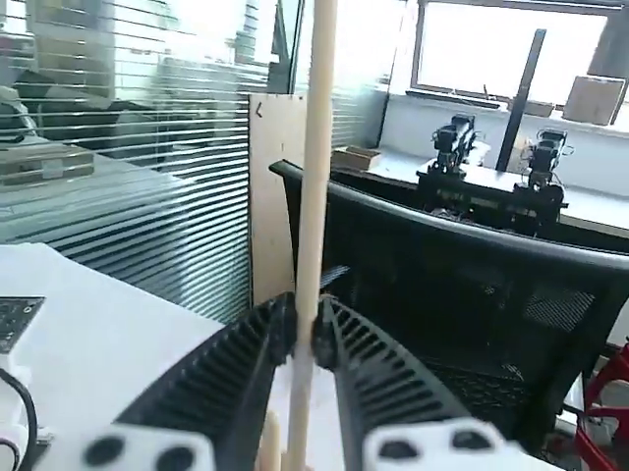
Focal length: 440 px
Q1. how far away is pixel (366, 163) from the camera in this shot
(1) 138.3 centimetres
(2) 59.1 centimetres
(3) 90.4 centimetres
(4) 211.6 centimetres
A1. (1) 138.3 centimetres

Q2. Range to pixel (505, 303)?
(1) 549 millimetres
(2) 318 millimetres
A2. (1) 549 millimetres

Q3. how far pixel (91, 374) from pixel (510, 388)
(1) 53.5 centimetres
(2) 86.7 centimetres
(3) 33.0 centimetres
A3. (1) 53.5 centimetres

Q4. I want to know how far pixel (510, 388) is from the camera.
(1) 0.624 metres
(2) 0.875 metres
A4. (1) 0.624 metres

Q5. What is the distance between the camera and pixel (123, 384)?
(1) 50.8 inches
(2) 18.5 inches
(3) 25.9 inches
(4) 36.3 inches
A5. (2) 18.5 inches

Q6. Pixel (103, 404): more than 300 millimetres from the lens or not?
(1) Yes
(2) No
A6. (1) Yes

